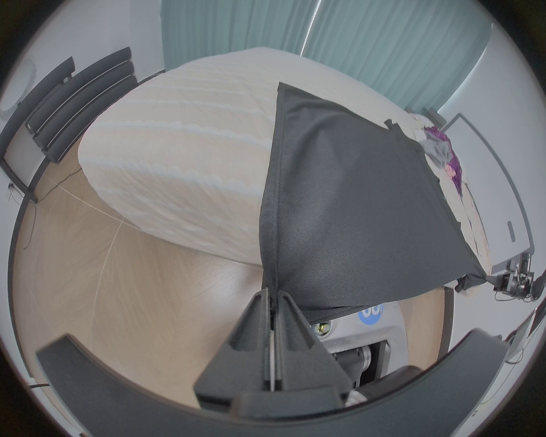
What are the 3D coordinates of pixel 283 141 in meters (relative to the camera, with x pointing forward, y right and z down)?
(0.204, 0.015, -0.114)

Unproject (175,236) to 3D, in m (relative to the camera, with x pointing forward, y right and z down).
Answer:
(0.337, -0.251, 0.046)

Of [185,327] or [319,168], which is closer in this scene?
[319,168]

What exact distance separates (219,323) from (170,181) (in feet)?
1.603

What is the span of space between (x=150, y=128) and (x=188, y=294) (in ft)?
1.658

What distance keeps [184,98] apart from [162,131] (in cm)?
11.1

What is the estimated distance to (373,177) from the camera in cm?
21.0

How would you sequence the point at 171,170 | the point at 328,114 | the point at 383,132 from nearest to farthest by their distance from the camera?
the point at 171,170 < the point at 328,114 < the point at 383,132

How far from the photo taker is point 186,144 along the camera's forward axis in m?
0.172

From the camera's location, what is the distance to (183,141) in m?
0.172

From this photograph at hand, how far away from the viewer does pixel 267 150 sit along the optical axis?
19.3cm

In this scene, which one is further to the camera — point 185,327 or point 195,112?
point 185,327

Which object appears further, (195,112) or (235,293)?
(235,293)

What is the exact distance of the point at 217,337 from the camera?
1.337ft

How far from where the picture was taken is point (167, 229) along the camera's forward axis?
0.300 m

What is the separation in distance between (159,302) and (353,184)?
0.656m

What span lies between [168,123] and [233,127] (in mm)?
109

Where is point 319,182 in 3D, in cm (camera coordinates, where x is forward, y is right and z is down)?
(18.0, 6.0, -4.6)

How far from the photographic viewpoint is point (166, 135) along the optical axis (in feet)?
0.556

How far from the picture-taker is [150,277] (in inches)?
16.72

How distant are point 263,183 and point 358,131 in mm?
265

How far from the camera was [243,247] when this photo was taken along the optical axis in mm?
307

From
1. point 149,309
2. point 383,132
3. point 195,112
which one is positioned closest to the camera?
point 195,112
